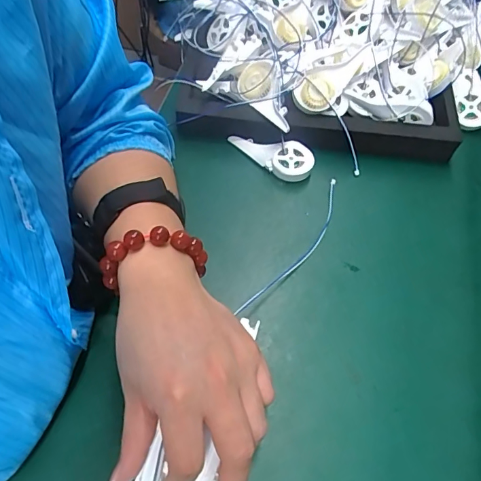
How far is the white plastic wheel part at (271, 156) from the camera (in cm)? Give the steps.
Edges: (231, 136), (300, 181)
Real size ≈ 8.7 cm
Apparent size = √((300 − 231)² + (181 − 136)²) = 82 px
Focal length ≈ 430 px
Depth = focal length × real size ÷ apparent size = 430 × 8.7 ÷ 82 = 45.6 cm
